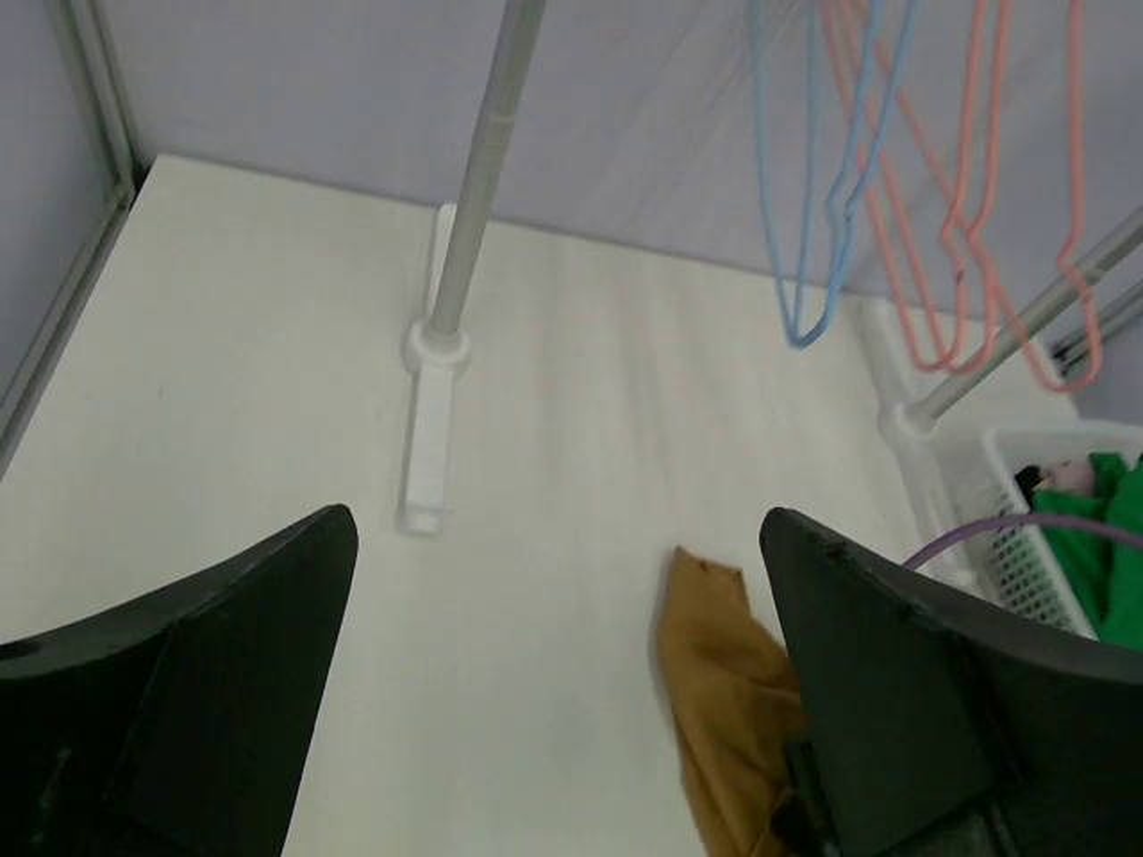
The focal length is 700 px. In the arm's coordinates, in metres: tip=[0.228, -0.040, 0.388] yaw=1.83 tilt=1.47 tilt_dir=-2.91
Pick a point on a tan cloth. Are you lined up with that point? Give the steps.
Tan cloth: pixel (727, 673)
Where the gripper would land if it went straight down: (409, 782)
Offset right in the image ≈ 0.226 m
Offset up in the image ≈ 0.083 m
Image right, in the arm's axes = (cos(yaw), sin(yaw)) = (cos(1.83), sin(1.83)) = (-0.256, 0.967)
Image up, in the arm's axes = (-sin(yaw), cos(yaw)) = (-0.967, -0.256)
Move = offset right × image right + offset up × image up = 0.226 × (-0.256, 0.967) + 0.083 × (-0.967, -0.256) = (-0.138, 0.197) m
New position = tip + move = (0.228, -0.040) + (-0.138, 0.197) = (0.090, 0.157) m
Length of the move = √((-0.138)² + 0.197²) = 0.241 m
Lined up (within 0.02 m)? 0.241 ≥ 0.02, so no
